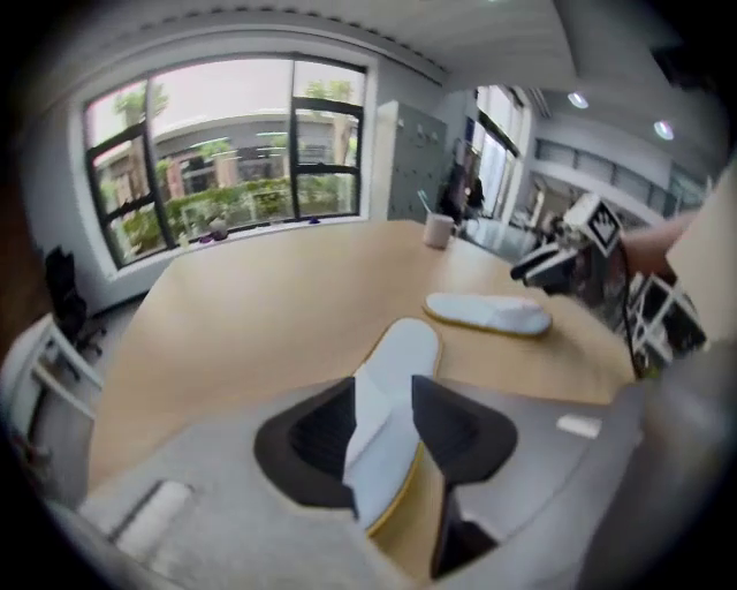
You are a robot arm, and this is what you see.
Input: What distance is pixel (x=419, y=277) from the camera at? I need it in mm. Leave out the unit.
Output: 368
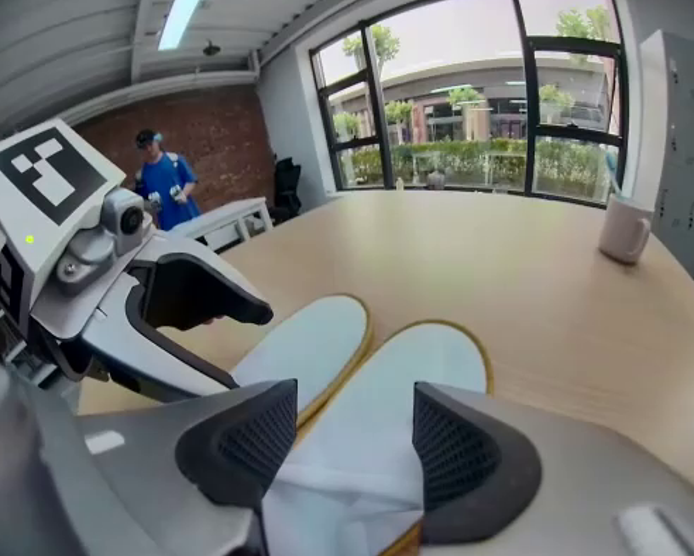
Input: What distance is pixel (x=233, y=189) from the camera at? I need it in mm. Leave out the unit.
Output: 2994
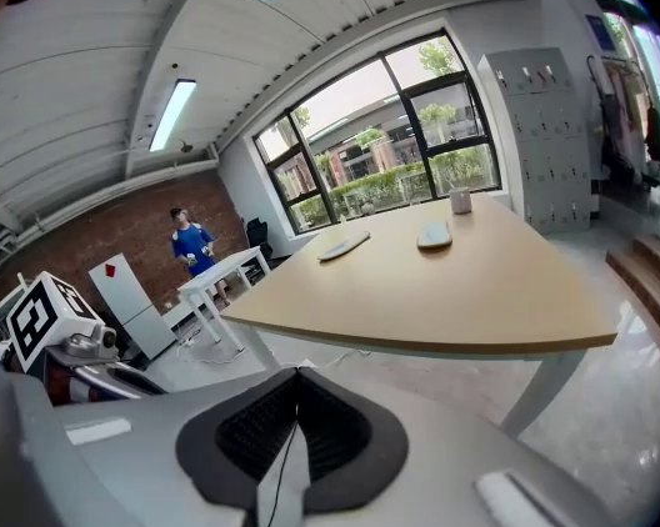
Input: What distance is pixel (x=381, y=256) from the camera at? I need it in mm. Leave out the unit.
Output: 590
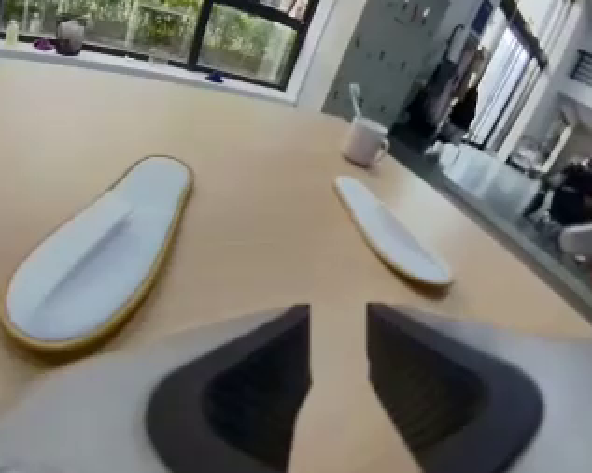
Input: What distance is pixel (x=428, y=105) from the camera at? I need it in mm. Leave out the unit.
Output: 2619
